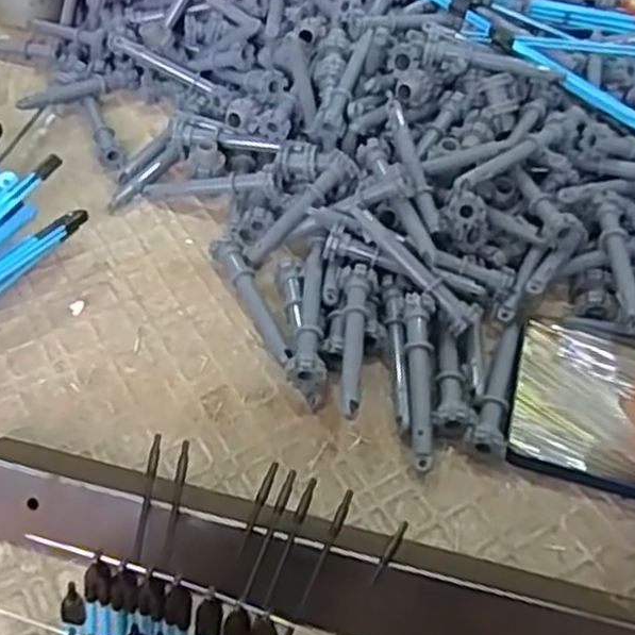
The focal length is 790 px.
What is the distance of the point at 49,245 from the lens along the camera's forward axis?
18.33 inches

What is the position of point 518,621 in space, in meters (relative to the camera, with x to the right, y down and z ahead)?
(0.086, 0.129, 0.358)

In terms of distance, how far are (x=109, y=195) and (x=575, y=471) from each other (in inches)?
13.15

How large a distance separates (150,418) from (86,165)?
213 mm

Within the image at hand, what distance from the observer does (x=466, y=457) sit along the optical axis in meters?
0.418

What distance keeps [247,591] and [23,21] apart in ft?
1.676

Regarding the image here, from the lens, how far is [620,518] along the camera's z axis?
1.326ft

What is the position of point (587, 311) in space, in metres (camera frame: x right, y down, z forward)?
(0.158, -0.005, 0.471)

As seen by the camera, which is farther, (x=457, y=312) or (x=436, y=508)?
(x=457, y=312)

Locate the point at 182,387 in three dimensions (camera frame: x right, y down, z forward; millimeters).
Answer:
(-74, 37, 436)

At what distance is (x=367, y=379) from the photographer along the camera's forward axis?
1.459ft

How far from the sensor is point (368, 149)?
0.495 metres

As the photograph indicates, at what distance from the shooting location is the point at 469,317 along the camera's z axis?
0.447 metres

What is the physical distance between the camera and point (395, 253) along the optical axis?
461mm

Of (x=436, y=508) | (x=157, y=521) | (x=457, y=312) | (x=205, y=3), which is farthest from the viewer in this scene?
(x=205, y=3)

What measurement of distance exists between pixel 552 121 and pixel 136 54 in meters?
0.303

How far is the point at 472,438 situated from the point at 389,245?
0.120 metres

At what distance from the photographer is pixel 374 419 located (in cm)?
43.0

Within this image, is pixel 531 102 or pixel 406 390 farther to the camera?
pixel 531 102

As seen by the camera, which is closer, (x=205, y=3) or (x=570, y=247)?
(x=570, y=247)

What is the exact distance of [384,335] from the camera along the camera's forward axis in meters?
0.448

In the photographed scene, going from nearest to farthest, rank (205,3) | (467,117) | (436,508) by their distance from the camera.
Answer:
1. (436,508)
2. (467,117)
3. (205,3)

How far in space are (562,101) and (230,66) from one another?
0.235 meters
